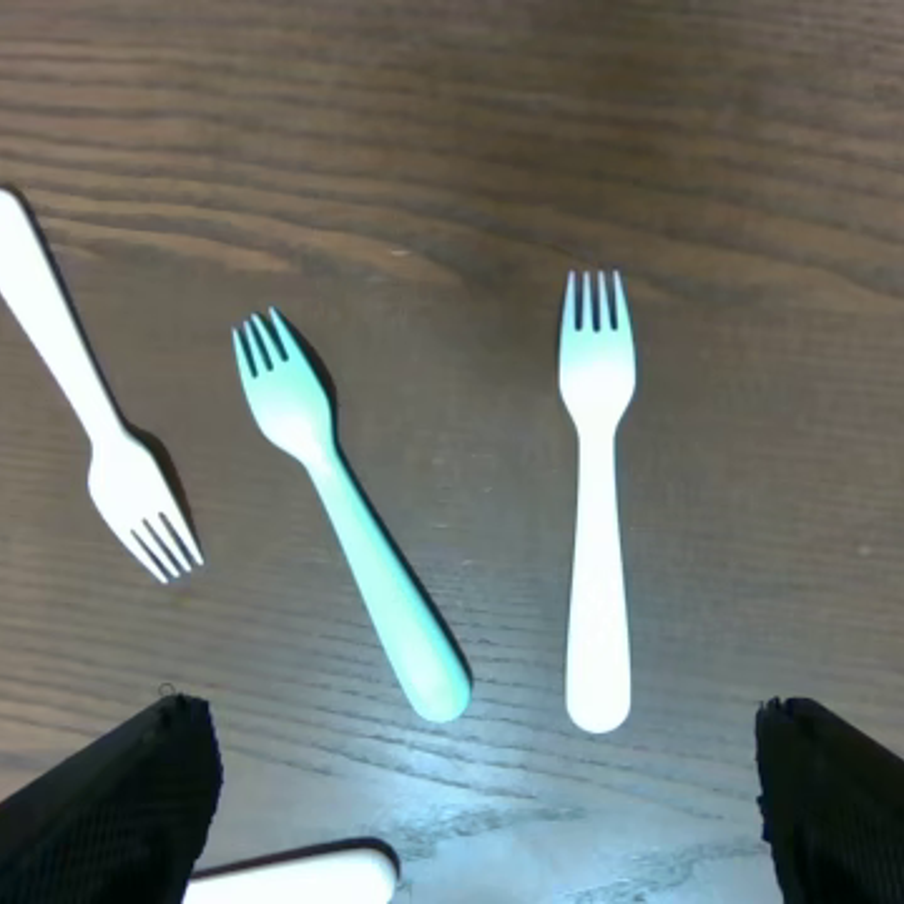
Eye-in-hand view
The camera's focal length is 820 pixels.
Query: If the picture were gradually cropped from its right side, which of the white handle at (1, 229) or the white fork at (598, 335) would survive longer?
Result: The white handle.
Query: To keep the white fork at (598, 335) from colliding with the white handle at (1, 229), which sideways direction in the image should it not be moved, right or left?
Result: Left.
